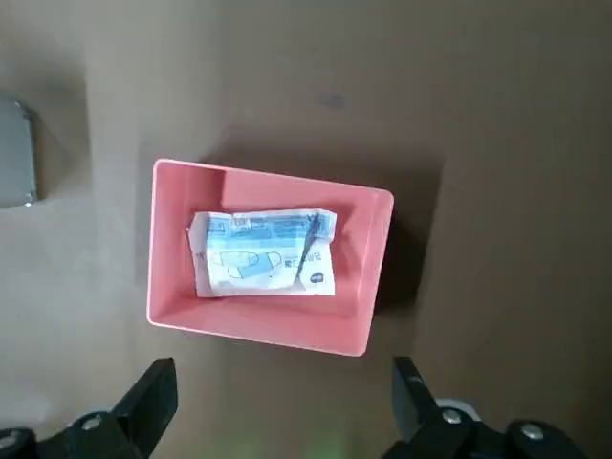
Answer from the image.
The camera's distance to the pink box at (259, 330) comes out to 555 mm.
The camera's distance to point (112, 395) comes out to 683 mm.
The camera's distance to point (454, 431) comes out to 90 mm.
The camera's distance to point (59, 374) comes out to 678 mm.
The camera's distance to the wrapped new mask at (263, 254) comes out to 584 mm.
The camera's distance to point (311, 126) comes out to 565 mm.
